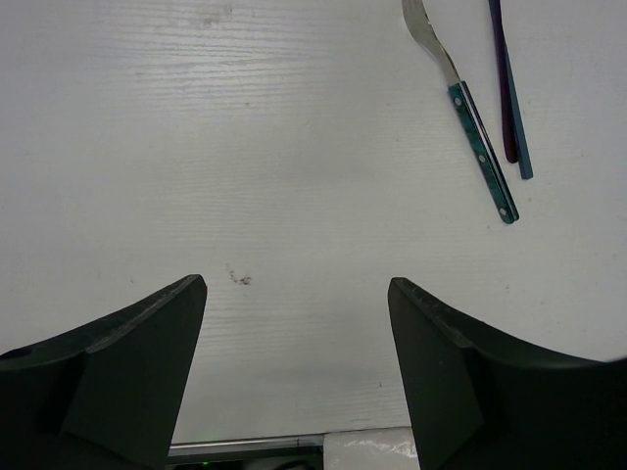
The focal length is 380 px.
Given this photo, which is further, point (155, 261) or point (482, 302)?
point (482, 302)

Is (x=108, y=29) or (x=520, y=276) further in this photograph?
(x=520, y=276)

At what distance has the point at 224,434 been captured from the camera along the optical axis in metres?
0.315

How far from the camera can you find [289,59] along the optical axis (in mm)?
268

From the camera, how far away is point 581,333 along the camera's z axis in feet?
1.062

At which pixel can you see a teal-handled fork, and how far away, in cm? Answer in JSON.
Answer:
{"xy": [478, 147], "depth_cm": 28.6}

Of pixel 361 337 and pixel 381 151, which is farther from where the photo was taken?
pixel 361 337

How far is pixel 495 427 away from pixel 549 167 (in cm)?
29.2

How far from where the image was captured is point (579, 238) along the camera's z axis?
0.309 meters

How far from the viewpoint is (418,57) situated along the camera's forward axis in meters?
0.274

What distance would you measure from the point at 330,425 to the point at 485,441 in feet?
0.913

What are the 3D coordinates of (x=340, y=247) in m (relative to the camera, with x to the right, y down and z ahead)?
(0.024, 0.005, 0.295)

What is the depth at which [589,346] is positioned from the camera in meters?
0.327

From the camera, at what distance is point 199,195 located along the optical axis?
28.0cm

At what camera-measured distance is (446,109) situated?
28.2cm

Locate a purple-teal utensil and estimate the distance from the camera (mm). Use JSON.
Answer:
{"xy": [506, 98], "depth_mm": 283}

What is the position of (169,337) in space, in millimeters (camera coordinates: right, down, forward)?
(-42, 29, 114)

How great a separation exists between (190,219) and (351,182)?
0.122m

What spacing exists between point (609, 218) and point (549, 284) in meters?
0.071
